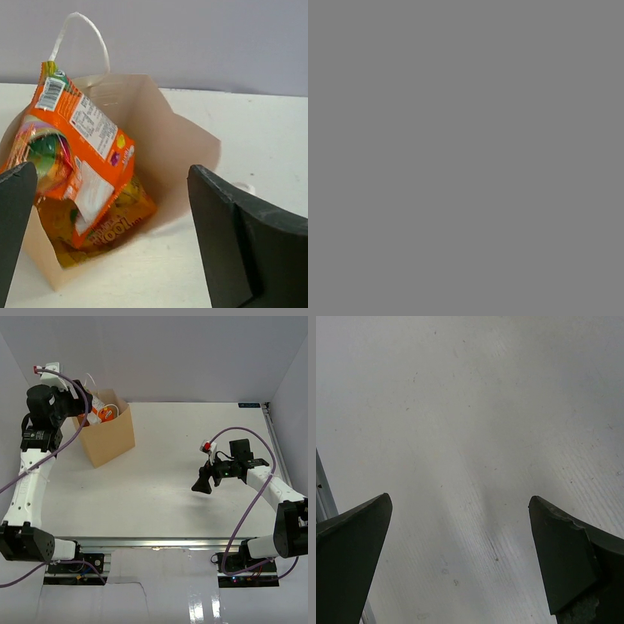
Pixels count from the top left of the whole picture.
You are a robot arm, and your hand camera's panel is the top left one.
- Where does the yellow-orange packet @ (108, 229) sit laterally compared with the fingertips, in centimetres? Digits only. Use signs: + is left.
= 1.2
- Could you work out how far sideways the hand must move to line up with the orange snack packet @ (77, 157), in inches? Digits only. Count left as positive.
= 1.4
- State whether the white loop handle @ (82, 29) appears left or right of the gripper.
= left
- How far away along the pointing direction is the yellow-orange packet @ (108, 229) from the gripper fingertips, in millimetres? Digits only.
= 73
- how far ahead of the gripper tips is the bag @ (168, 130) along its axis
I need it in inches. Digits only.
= 5.9
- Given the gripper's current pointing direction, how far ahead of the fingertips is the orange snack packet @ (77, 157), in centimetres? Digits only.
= 7.5
